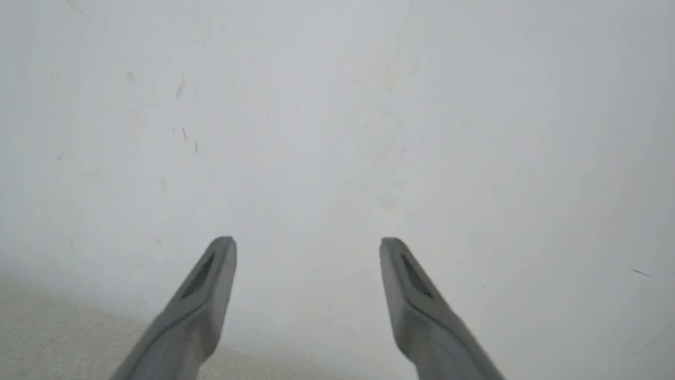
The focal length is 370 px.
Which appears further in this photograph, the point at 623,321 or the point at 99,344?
the point at 623,321

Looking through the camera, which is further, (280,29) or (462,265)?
(462,265)

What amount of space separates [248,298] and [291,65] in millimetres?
345

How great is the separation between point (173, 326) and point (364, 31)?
1.420 feet

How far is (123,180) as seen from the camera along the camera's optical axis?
0.495m

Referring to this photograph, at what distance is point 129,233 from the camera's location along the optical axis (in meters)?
0.522

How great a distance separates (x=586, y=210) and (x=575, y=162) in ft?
0.231

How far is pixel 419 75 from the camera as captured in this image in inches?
18.18

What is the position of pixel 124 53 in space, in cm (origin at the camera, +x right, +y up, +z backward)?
(-26.3, 16.9, -44.4)

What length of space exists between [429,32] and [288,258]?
347 millimetres

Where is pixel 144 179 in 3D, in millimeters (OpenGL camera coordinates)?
(-267, 14, -496)

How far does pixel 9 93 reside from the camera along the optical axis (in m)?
0.455

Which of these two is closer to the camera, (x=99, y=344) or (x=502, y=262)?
(x=99, y=344)

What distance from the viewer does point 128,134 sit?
0.475m

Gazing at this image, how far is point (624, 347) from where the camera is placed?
0.582 meters

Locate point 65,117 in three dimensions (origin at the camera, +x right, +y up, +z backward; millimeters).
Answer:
(-359, 97, -466)

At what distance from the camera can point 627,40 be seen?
1.492ft

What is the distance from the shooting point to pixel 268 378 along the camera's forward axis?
1.305ft

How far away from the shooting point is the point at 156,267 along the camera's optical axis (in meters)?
0.541

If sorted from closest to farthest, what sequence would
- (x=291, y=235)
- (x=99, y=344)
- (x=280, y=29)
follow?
(x=99, y=344) → (x=280, y=29) → (x=291, y=235)

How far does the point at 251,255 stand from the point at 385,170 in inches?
8.93

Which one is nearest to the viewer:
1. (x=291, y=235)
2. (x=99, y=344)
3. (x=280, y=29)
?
(x=99, y=344)

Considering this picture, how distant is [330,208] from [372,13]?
246 millimetres
